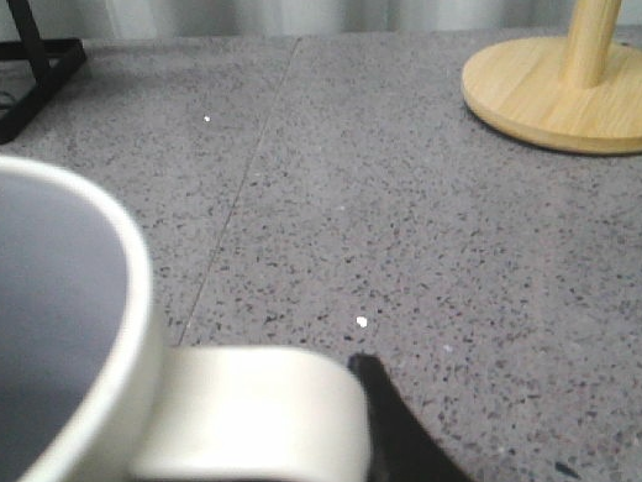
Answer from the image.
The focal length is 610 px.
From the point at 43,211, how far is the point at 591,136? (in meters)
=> 0.26
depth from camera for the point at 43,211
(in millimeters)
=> 99
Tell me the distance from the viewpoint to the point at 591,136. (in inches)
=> 11
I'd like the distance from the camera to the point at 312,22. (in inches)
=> 18
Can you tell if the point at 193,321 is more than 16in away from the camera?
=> no
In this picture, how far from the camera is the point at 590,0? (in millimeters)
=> 306
